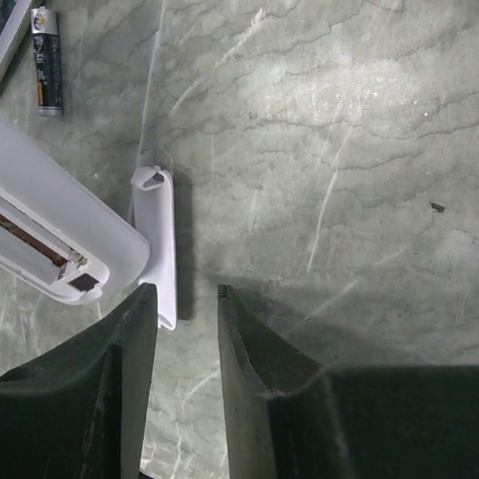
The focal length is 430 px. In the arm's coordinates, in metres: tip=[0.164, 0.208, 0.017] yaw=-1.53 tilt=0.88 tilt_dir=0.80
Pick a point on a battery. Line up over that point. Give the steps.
Battery: at (40, 24)
Where the gripper would land: (207, 282)
Error right in the picture ≈ -0.078 m
Error up in the picture ≈ 0.094 m
Picture right, in the arm's axes = (cos(yaw), sin(yaw)) = (cos(-1.53), sin(-1.53)) = (0.041, -0.999)
Picture up, in the arm's axes = (-sin(yaw), cos(yaw)) = (0.999, 0.041)
Move = error right × picture right + error up × picture up = -0.078 × (0.041, -0.999) + 0.094 × (0.999, 0.041) = (0.091, 0.082) m
Goal = tip + move = (0.164, 0.208) + (0.091, 0.082) = (0.255, 0.290) m
Length of the move = √(0.091² + 0.082²) = 0.122 m
Lined up before the move (within 0.02 m)? 0.122 ≥ 0.02, so no
